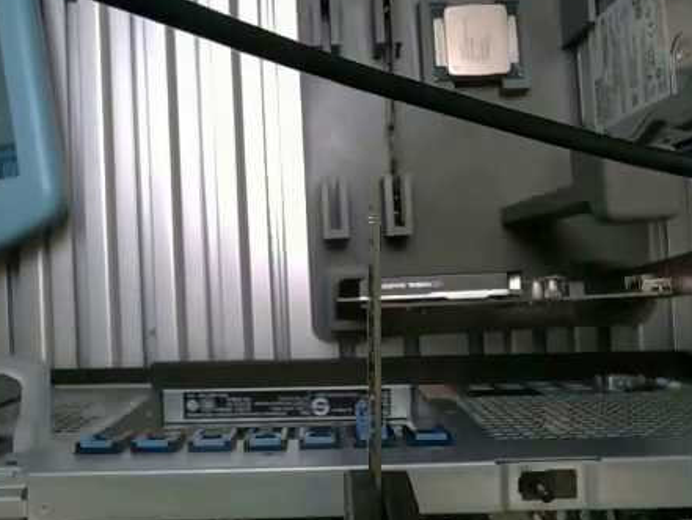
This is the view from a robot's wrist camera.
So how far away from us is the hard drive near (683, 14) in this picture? The hard drive near (683, 14) sits about 26.7 centimetres away.
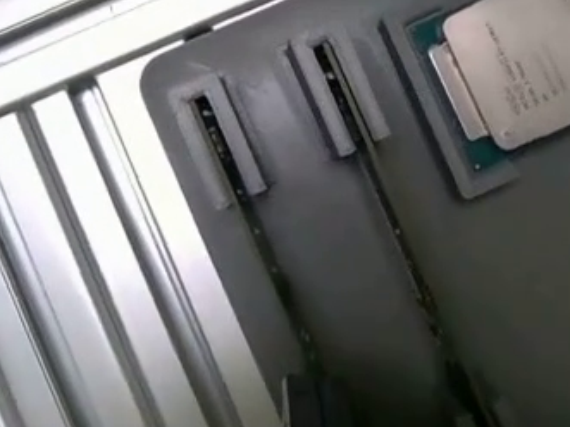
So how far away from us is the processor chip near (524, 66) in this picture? The processor chip near (524, 66) sits about 18.9 centimetres away.
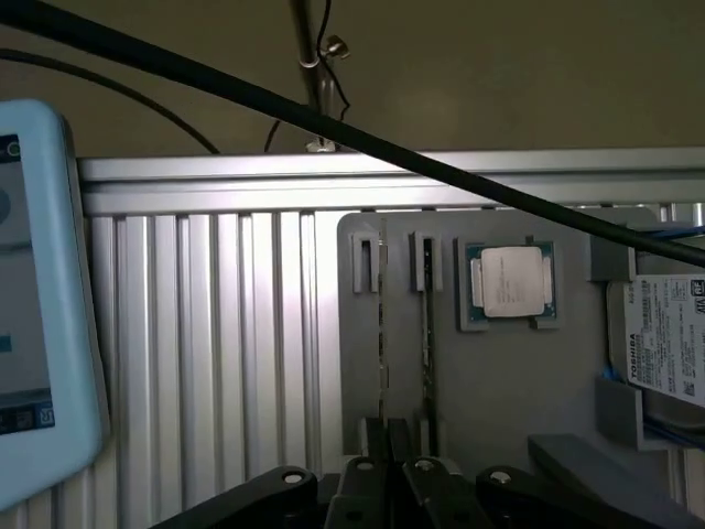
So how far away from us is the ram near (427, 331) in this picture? The ram near (427, 331) sits about 26.2 centimetres away.
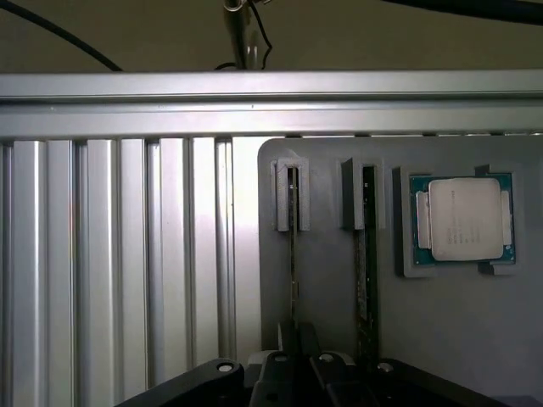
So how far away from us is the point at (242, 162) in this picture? The point at (242, 162) sits about 18.7 centimetres away.
